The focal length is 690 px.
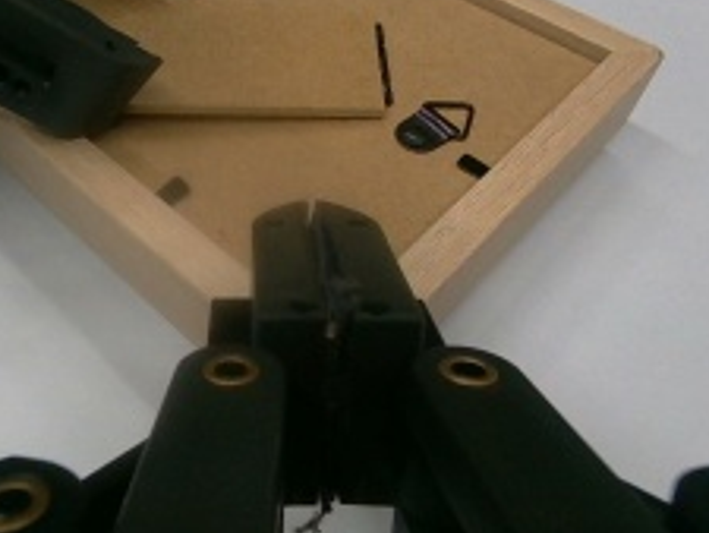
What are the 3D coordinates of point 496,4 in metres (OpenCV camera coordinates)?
(0.034, -0.065, 0.174)

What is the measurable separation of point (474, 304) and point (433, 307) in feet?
0.170

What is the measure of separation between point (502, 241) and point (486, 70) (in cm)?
5.2

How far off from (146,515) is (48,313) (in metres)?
0.101

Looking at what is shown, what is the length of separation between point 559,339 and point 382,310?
0.087 m

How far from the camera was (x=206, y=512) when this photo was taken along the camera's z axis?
0.173ft

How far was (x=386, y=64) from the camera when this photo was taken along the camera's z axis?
0.156m

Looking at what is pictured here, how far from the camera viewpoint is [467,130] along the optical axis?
0.143 meters

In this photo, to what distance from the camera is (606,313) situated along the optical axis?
158mm

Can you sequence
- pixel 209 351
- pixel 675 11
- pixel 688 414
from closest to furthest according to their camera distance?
pixel 209 351 → pixel 688 414 → pixel 675 11

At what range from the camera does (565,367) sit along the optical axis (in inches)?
5.85

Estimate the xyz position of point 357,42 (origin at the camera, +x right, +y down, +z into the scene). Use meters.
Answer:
(0.000, -0.051, 0.156)

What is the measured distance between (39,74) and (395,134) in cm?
6.8

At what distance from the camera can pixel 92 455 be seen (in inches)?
4.84

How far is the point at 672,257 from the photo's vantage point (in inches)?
6.69

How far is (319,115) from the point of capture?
0.139 metres

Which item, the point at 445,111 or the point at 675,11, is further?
the point at 675,11

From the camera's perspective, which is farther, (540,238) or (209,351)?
(540,238)

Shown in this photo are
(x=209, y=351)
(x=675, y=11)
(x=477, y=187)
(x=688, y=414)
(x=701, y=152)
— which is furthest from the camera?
(x=675, y=11)

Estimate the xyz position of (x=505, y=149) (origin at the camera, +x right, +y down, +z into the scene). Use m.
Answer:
(0.028, -0.022, 0.135)

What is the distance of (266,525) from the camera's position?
0.172ft

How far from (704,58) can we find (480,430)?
19.4cm

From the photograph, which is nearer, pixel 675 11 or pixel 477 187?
pixel 477 187
